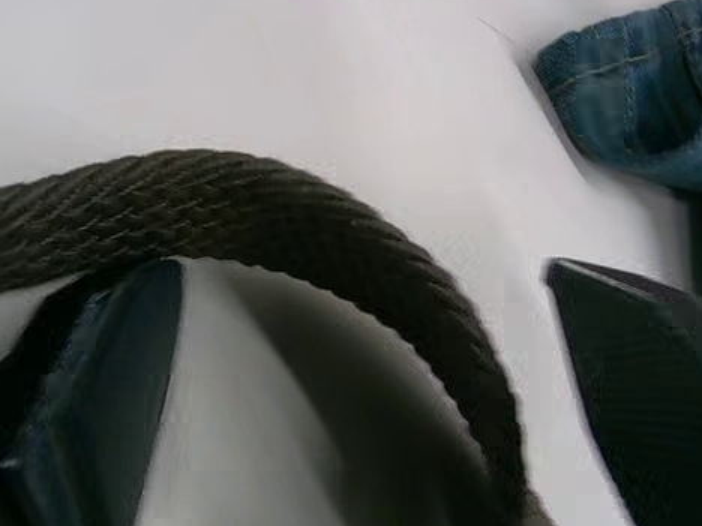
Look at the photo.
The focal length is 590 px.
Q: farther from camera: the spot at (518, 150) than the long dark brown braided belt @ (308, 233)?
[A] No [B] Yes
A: [B]
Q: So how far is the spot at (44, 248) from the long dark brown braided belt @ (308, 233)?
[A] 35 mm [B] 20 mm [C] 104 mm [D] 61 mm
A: [A]
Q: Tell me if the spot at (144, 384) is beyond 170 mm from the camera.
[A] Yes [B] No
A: [B]
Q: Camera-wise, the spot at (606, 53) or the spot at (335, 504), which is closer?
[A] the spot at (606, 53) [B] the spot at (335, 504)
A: [B]
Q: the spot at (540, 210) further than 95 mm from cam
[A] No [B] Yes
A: [B]
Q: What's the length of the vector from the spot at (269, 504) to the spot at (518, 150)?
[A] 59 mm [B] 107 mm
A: [B]
